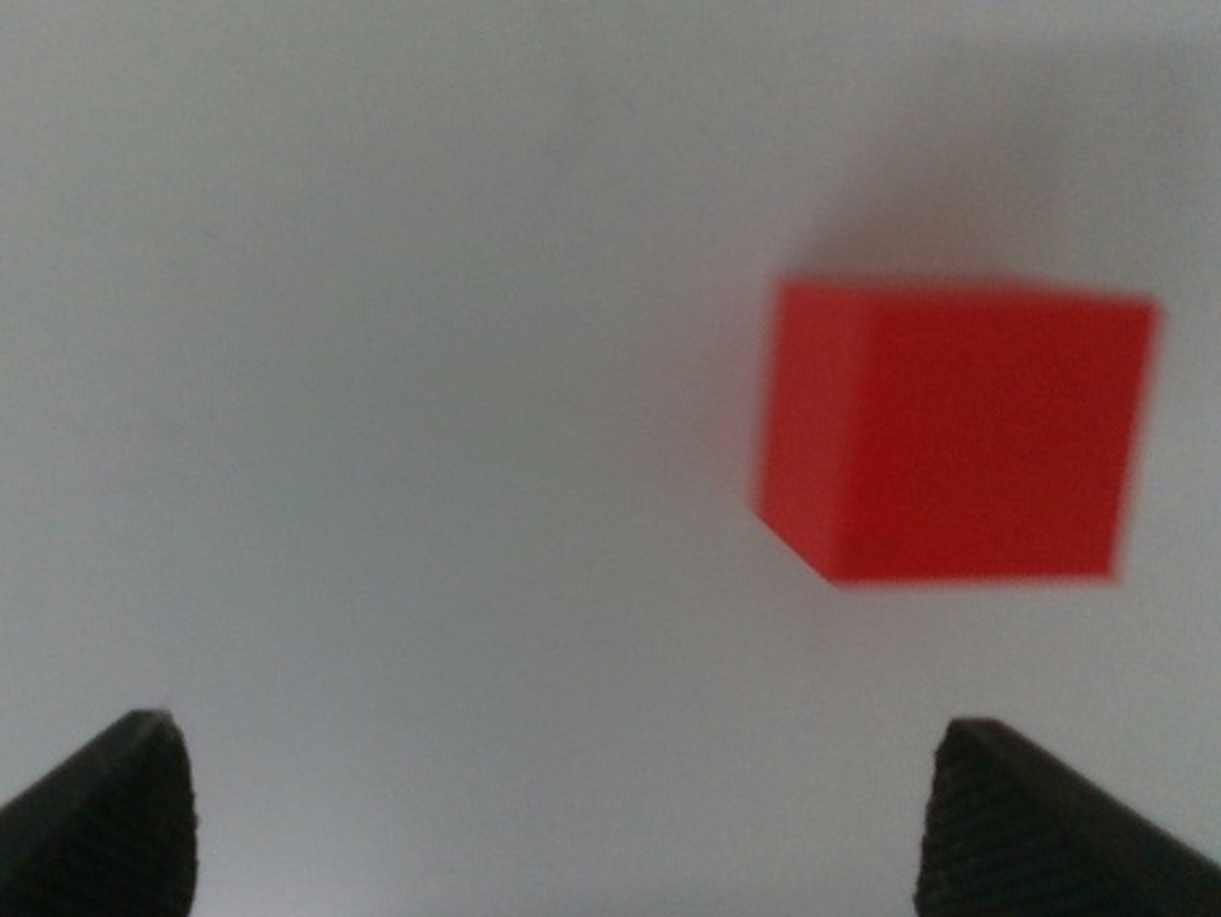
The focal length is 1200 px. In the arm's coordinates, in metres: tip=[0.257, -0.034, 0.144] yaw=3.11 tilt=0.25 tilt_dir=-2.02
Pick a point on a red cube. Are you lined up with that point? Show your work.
Red cube: at (958, 433)
Going straight down, the gripper lands at: (462, 570)
Gap right in the picture: about 0.078 m
Gap up in the picture: about 0.030 m
Picture right, in the arm's axes = (cos(yaw), sin(yaw)) = (cos(3.11), sin(3.11)) = (-1.000, 0.032)
Picture up, in the arm's axes = (-sin(yaw), cos(yaw)) = (-0.032, -1.000)
Move = gap right * picture right + gap up * picture up = 0.078 * (-1.000, 0.032) + 0.030 * (-0.032, -1.000) = (-0.079, -0.028) m
Target = tip + move = (0.257, -0.034) + (-0.079, -0.028) = (0.178, -0.062) m
Distance to move = sqrt((-0.079)^2 + (-0.028)^2) = 0.084 m
Lined up (within 0.02 m)? 0.084 >= 0.02, so no
